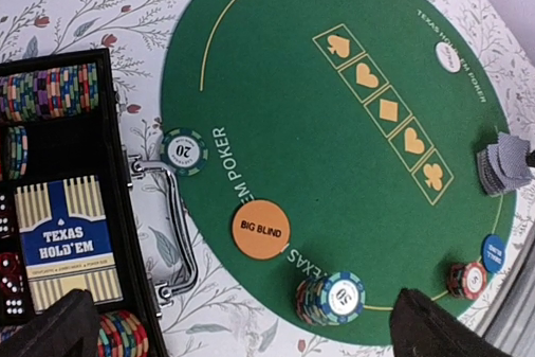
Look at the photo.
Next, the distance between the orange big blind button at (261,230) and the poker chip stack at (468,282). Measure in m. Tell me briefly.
Looks like 0.224 m.
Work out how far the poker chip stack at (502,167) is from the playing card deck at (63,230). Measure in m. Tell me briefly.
Just about 0.467 m.
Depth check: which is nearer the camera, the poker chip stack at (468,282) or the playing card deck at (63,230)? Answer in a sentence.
Pretty sure it's the playing card deck.
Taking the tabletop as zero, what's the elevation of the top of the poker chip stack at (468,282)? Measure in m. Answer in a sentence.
It reaches 0.033 m.
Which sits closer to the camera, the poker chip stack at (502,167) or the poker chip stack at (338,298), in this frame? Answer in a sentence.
It looks like the poker chip stack at (338,298) is nearer.
